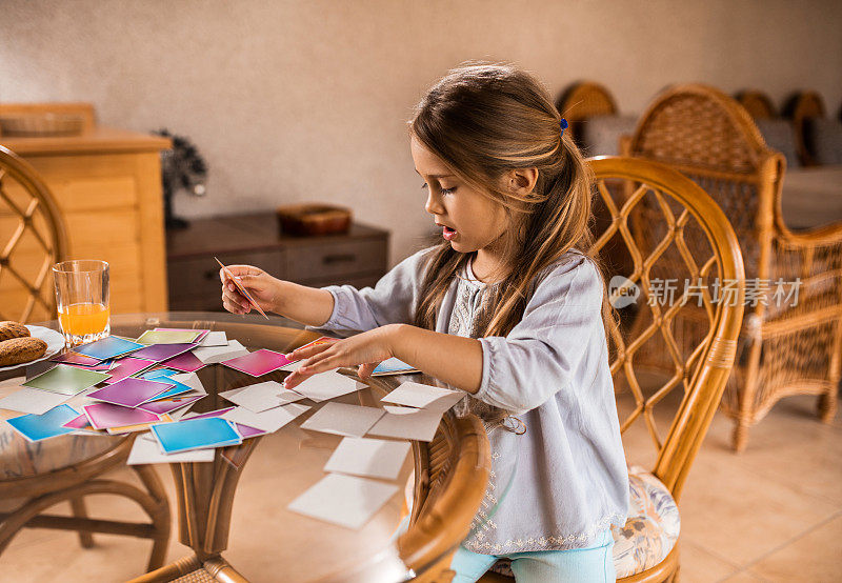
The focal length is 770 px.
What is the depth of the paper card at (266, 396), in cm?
90.9
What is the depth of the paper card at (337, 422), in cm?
85.5
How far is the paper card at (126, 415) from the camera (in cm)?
83.8
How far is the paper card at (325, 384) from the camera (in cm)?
95.5
